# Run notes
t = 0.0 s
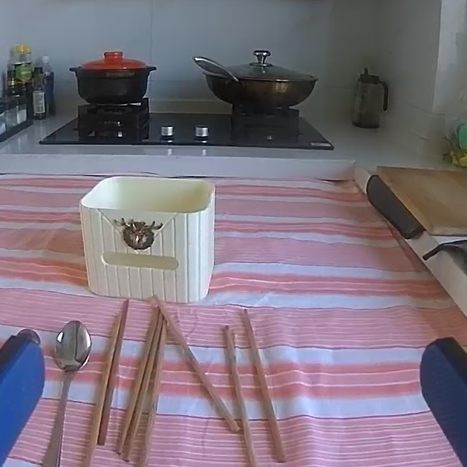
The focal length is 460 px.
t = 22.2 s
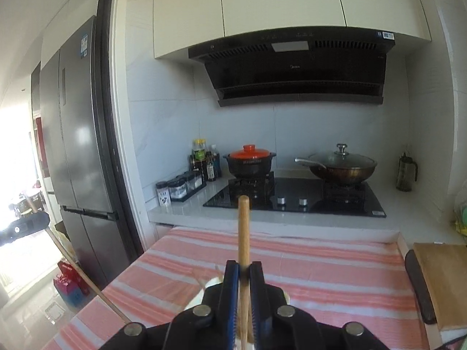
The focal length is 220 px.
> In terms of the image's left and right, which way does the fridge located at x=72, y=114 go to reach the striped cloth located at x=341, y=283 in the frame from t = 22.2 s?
right
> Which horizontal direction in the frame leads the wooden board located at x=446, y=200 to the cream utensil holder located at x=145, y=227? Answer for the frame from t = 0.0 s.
left
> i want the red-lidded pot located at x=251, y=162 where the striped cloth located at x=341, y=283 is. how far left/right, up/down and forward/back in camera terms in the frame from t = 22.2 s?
223 mm right / 396 mm down / 436 mm back
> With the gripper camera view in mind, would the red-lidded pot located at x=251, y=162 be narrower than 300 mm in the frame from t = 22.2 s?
yes
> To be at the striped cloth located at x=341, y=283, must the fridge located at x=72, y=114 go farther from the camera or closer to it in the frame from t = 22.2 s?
closer
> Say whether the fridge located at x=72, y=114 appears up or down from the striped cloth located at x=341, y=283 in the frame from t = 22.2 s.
up
